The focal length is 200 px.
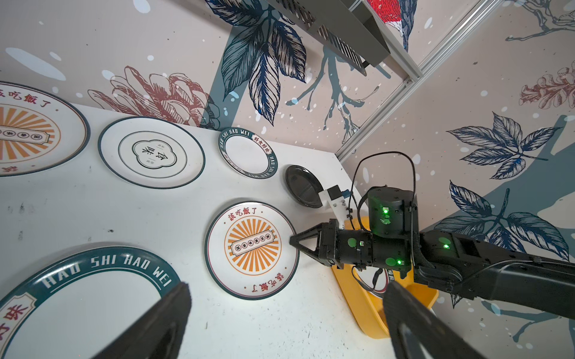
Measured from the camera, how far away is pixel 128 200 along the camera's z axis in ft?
1.107

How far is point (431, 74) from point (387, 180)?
1.262 ft

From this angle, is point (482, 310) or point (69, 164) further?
point (482, 310)

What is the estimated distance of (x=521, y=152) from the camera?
21.49 inches

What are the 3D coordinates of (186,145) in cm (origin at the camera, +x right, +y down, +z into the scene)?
(-23.0, -6.4, 46.4)

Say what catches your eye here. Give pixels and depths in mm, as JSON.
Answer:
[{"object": "plate", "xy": [252, 248], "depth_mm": 405}]

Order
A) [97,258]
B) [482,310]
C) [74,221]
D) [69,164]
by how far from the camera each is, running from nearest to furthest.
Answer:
[97,258], [74,221], [69,164], [482,310]

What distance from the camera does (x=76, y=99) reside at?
0.395m

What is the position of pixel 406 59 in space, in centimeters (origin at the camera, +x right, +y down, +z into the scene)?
(36.8, -33.1, 61.9)

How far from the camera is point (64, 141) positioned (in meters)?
0.330

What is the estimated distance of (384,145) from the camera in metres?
0.835

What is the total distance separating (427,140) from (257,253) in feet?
2.274

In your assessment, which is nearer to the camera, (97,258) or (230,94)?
(97,258)

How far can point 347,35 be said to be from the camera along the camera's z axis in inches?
13.56

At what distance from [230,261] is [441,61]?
0.882 metres

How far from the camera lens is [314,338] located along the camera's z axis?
37.4 centimetres

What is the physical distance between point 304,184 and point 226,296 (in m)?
0.383

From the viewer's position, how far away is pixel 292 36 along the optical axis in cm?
48.7
